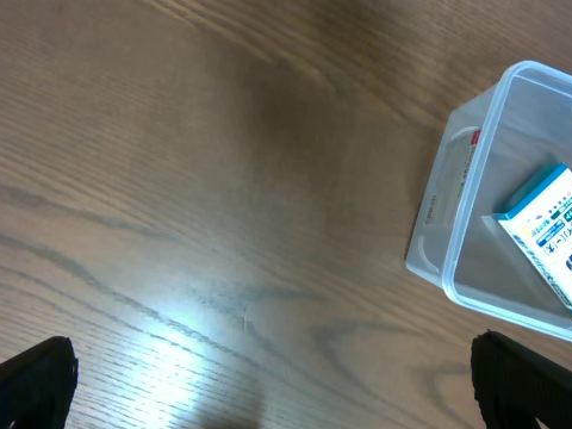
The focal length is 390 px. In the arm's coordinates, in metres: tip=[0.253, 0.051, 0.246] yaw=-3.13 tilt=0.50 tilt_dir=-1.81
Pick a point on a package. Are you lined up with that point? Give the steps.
Package: pixel (554, 222)
Where the gripper would land: (246, 258)
Offset right in the picture ≈ 0.277 m
Offset up in the picture ≈ 0.036 m
Picture right, in the arm's axes = (cos(yaw), sin(yaw)) = (cos(-3.13), sin(-3.13)) = (-1.000, -0.012)
Picture up, in the arm's axes = (-sin(yaw), cos(yaw)) = (0.012, -1.000)
Move = offset right × picture right + offset up × picture up = 0.277 × (-1.000, -0.012) + 0.036 × (0.012, -1.000) = (-0.277, -0.039) m
Goal = tip + move = (0.253, 0.051) + (-0.277, -0.039) = (-0.024, 0.012) m
Distance to move = √((-0.277)² + (-0.039)²) = 0.280 m
Lined up (within 0.02 m)? 0.280 ≥ 0.02, so no
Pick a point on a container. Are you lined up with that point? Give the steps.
Container: pixel (547, 119)
Where the gripper would land: (246, 258)
Offset right in the picture ≈ 0.291 m
Offset up in the picture ≈ 0.137 m
Picture right, in the arm's axes = (cos(yaw), sin(yaw)) = (cos(-3.13), sin(-3.13)) = (-1.000, -0.012)
Picture up, in the arm's axes = (-sin(yaw), cos(yaw)) = (0.012, -1.000)
Move = offset right × picture right + offset up × picture up = 0.291 × (-1.000, -0.012) + 0.137 × (0.012, -1.000) = (-0.289, -0.140) m
Goal = tip + move = (0.253, 0.051) + (-0.289, -0.140) = (-0.036, -0.089) m
Distance to move = √((-0.289)² + (-0.140)²) = 0.321 m
Lined up (within 0.02 m)? 0.321 ≥ 0.02, so no
